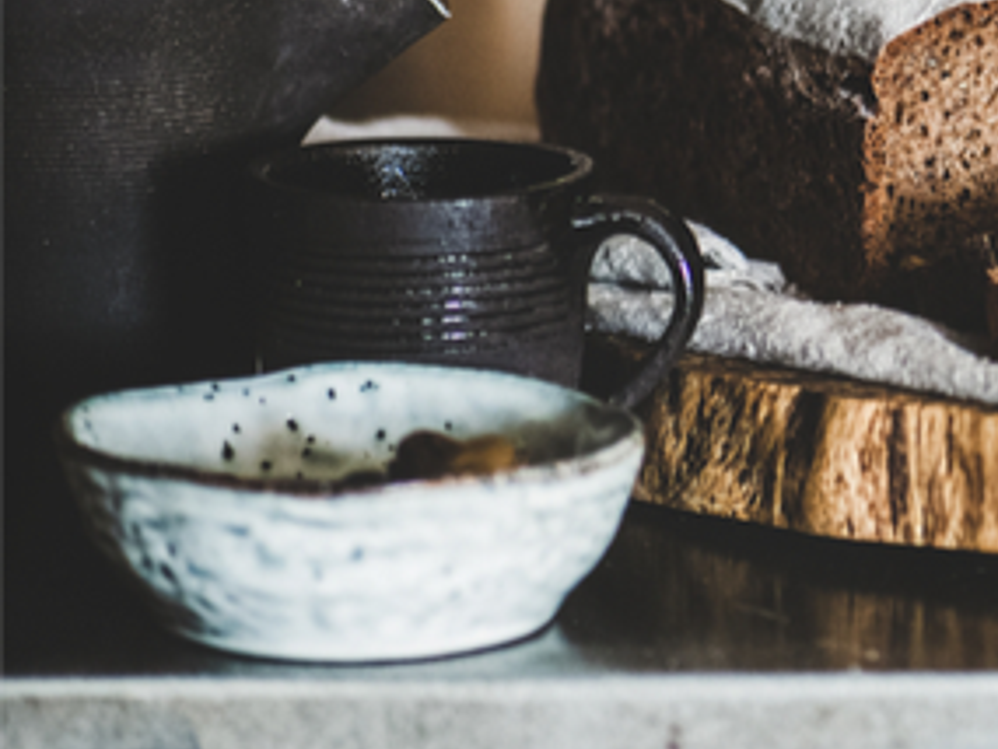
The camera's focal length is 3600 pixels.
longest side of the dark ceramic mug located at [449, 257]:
10.5 centimeters
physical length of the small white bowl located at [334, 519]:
11.3 centimeters
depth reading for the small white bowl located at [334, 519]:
74.0 centimeters
